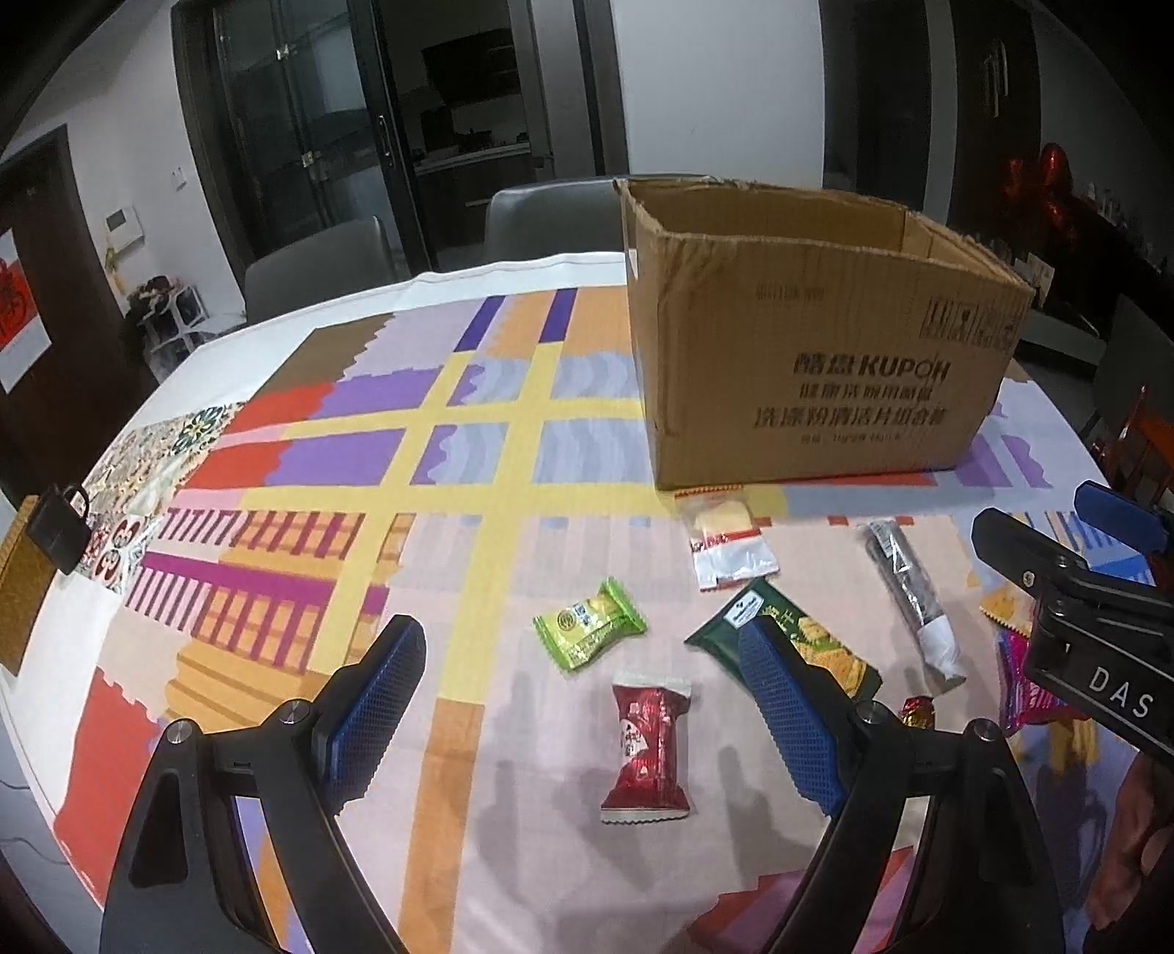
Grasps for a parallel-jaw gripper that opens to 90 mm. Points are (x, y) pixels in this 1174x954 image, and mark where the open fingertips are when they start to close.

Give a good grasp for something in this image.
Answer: [[515, 663], [659, 588]]

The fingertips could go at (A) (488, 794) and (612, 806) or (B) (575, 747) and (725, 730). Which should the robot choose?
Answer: B

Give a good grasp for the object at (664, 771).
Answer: [[594, 745], [700, 743]]

